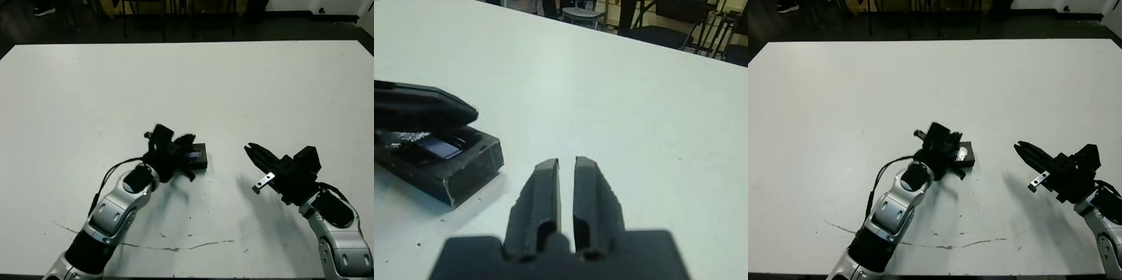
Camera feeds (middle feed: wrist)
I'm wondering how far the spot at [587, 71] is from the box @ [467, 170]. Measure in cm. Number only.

29.7

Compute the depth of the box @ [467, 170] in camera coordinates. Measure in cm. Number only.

17.9

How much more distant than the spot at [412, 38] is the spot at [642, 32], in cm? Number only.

158.0

